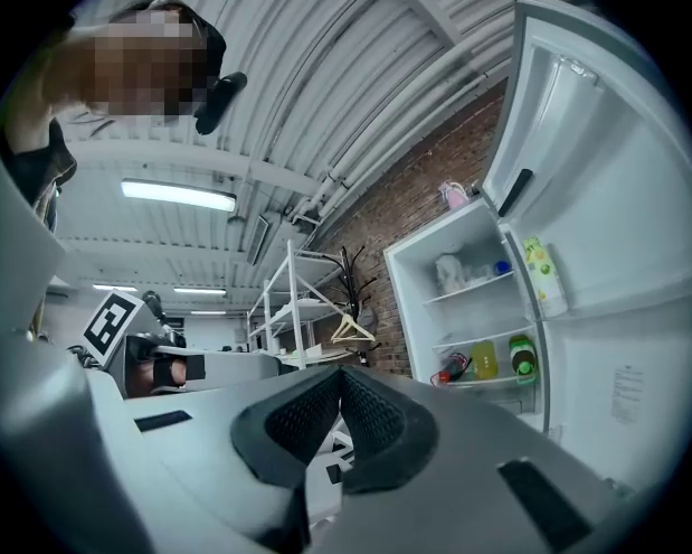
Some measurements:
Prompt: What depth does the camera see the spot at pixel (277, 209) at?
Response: 2.17 m

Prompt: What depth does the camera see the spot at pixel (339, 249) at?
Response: 1.98 m

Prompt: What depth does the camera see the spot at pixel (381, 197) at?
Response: 1.53 m

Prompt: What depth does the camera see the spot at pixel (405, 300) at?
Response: 0.67 m

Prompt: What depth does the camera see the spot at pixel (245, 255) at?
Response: 2.96 m

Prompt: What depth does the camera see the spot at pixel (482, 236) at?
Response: 0.63 m

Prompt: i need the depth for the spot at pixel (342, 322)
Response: 1.08 m

